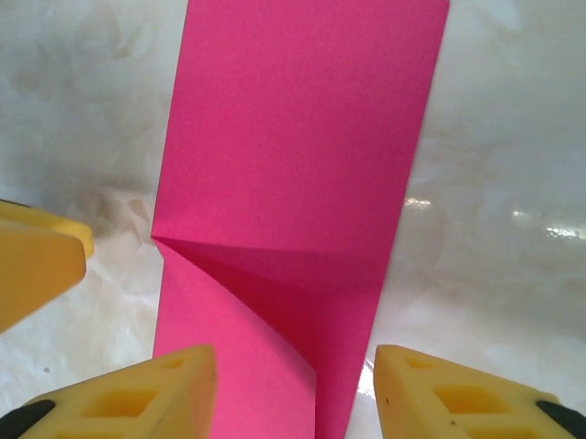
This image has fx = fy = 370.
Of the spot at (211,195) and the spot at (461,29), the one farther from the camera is the spot at (211,195).
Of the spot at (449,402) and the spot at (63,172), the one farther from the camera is the spot at (63,172).
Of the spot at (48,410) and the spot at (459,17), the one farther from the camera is the spot at (459,17).
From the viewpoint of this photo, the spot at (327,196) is 132 mm away.
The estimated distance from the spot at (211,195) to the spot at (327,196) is 49 mm.
